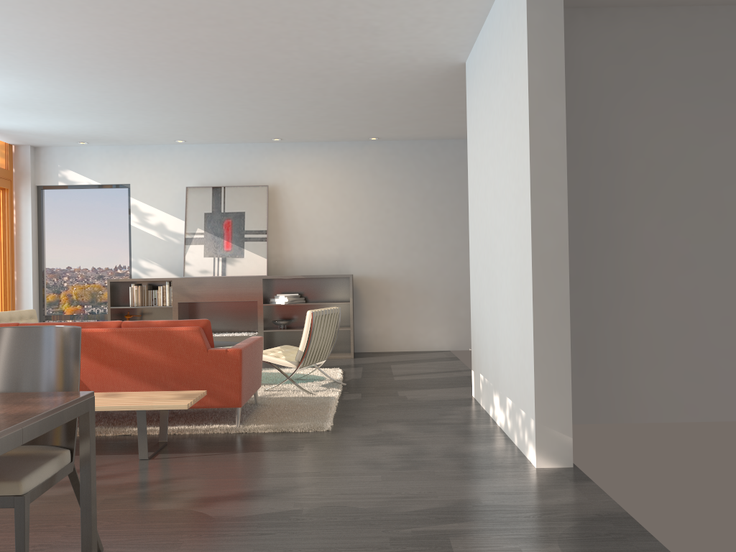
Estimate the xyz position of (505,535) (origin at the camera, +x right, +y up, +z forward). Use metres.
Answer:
(0.61, -1.17, 2.81)

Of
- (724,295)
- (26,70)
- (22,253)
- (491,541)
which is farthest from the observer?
(22,253)

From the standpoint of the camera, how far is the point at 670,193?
4.82 m

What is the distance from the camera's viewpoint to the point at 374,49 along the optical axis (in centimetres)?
564

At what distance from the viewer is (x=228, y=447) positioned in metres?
4.35

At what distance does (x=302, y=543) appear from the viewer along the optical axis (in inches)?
109

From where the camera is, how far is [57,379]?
272 centimetres

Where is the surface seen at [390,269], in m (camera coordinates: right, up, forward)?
(0.34, 0.02, 9.50)

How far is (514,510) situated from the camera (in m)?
3.10

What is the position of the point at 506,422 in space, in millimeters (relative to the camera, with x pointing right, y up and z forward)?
(988, -1084, 4551)

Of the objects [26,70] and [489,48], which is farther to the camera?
[26,70]

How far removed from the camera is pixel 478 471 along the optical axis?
147 inches

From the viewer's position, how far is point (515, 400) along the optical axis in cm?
425

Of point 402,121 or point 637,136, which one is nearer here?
point 637,136

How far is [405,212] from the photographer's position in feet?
31.2

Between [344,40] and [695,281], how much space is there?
3.41 m

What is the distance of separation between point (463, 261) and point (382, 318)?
1.49m

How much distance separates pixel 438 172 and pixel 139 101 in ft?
14.2

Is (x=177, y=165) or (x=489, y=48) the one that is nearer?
(x=489, y=48)

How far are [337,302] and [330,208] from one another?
5.02 ft

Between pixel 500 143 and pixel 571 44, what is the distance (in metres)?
1.03

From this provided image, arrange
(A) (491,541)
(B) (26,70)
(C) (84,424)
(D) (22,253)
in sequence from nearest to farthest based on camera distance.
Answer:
(C) (84,424) < (A) (491,541) < (B) (26,70) < (D) (22,253)

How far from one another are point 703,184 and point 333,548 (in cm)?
388
